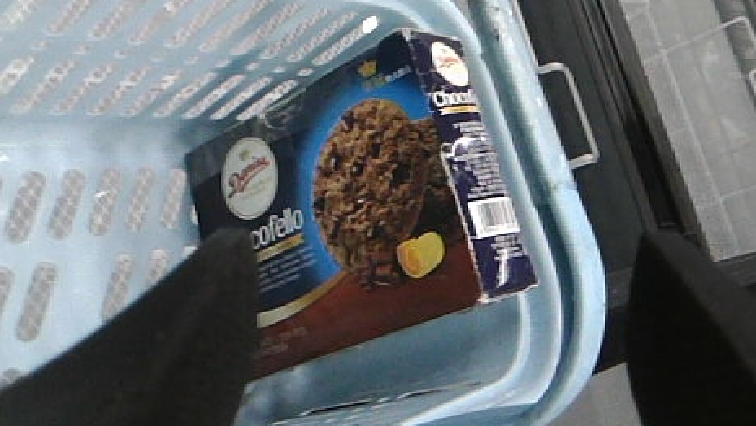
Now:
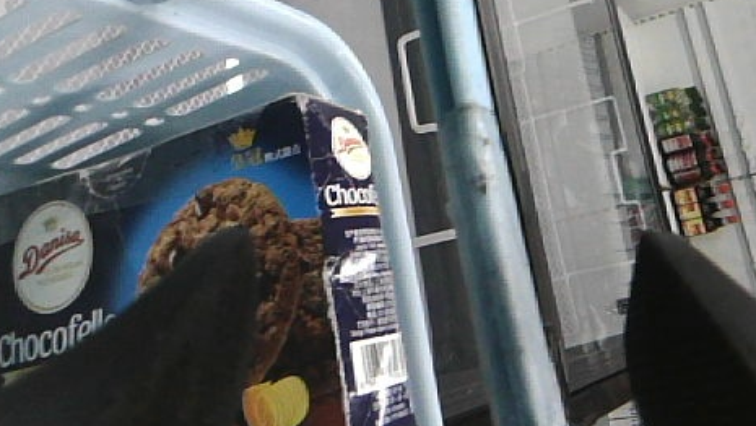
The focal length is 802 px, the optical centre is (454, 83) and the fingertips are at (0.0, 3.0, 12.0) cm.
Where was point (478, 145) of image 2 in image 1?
[492, 11]
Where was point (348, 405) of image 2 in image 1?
[472, 245]
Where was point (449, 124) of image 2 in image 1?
[472, 1]
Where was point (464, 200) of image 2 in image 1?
[492, 44]
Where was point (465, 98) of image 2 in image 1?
out of view
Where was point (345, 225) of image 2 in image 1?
[452, 119]
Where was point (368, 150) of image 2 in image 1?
[464, 65]
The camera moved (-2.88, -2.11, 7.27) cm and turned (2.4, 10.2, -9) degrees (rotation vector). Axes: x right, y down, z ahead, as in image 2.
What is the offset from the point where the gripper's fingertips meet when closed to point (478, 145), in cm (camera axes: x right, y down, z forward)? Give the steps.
In image 1: (492, 11)
Lens distortion: small
Corrected for the turn = (492, 11) rotated by (-2.4, -10.2, 9) degrees = (358, 40)
Disparity in x = 358 - 478 = -120 px
Pixels from centre = 358 - 454 = -96 px
Depth = (focal length × move right - pixels from centre × move ahead) / disparity = (802 × (-2.88) - (-96) × 7.27) / (-120) = (-2309.76 - (-697.92)) / (-120) = -1611.84 / (-120) = 13.4 cm
Right of the camera = (x - centre x) × depth / focal length = (478 - 454) × 13.4 / 802 = 0.4 cm
Down from the camera = (y - centre y) × depth / focal length = (145 - 83) × 13.4 / 802 = 1.0 cm
From the fingertips = (right, down, depth) - fingertips = (0.4, 1.0, 13.4) - (0.0, 3.0, 12.0) = (0.4, -2.0, 1.4) cm
Between the fingers? no
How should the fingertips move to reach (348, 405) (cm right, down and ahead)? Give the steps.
In image 1: (472, 245)
Lens distortion: small
Corrected for the turn = (472, 245) rotated by (-2.4, -10.2, 9) degrees = (299, 272)
Disparity in y = 272 - 405 = -133 px
Pixels from centre = 272 - 83 = 189 px
Depth = (focal length × move down - pixels from centre × move ahead) / disparity = (802 × (-2.11) - 189 × 7.27) / (-133) = (-1692.22 - 1374.03) / (-133) = -3066.25 / (-133) = 23.1 cm
Right of the camera = (x - centre x) × depth / focal length = (348 - 454) × 23.1 / 802 = -3.1 cm
Down from the camera = (y - centre y) × depth / focal length = (405 - 83) × 23.1 / 802 = 9.3 cm
From the fingertips = (right, down, depth) - fingertips = (-3.1, 9.3, 23.1) - (0.0, 3.0, 12.0) = (-3.1, 6.3, 11.1) cm
Between the fingers? no
